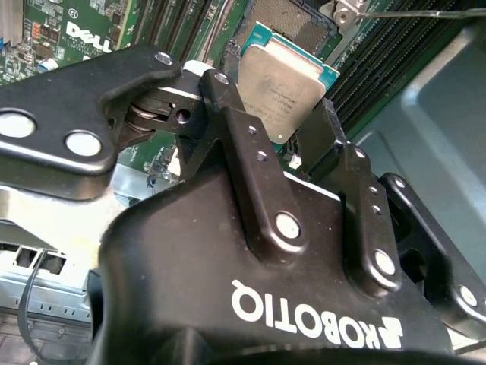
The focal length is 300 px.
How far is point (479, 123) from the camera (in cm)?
15.4
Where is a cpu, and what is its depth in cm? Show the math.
Position in the image: (282, 75)
Edge pixels: (239, 63), (311, 110)
Span in the image = √((311 − 239)² + (110 − 63)²) = 86 px
Physical span ≈ 3.9 cm
Depth = focal length × physical span ÷ span in the image = 300 × 3.9 ÷ 86 = 13.6 cm
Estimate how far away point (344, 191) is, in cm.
9.4
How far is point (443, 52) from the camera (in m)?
0.18
